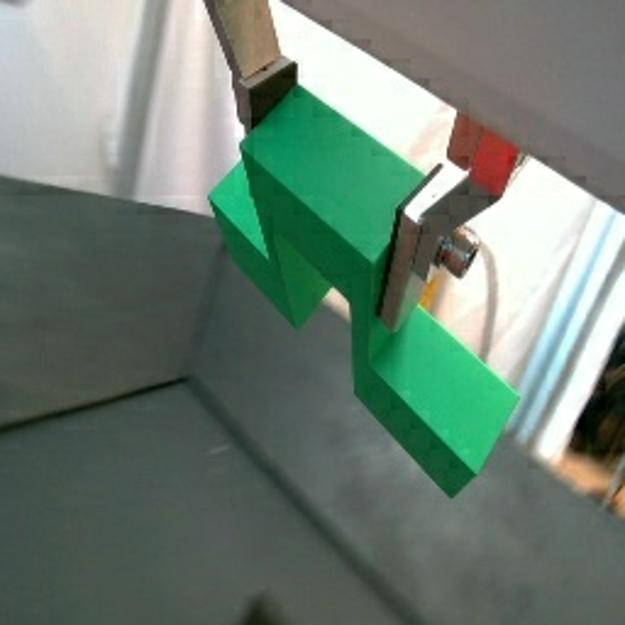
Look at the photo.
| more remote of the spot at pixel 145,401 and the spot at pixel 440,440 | the spot at pixel 145,401 |
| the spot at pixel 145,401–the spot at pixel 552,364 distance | 21.6 inches |
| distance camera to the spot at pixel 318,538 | 17.6 inches |
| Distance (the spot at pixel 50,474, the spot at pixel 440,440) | 15.2 inches |
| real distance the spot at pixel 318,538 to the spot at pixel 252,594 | 4.3 inches |
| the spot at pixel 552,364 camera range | 20.1 inches |
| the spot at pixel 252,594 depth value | 14.2 inches |
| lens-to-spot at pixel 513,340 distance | 21.3 inches |
